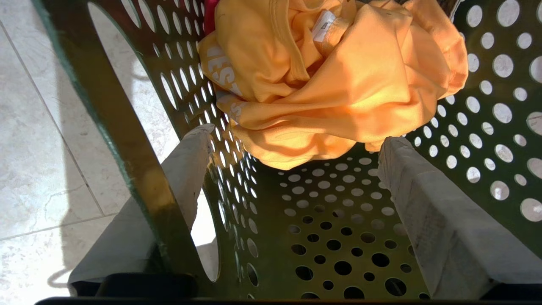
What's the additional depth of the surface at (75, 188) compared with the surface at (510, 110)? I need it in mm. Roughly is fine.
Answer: ~275 mm
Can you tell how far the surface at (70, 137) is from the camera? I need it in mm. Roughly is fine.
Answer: ~442 mm
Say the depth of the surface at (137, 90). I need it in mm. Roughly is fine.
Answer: ~436 mm
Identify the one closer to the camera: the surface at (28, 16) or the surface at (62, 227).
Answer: The surface at (28, 16)
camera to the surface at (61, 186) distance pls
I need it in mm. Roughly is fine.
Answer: ~468 mm
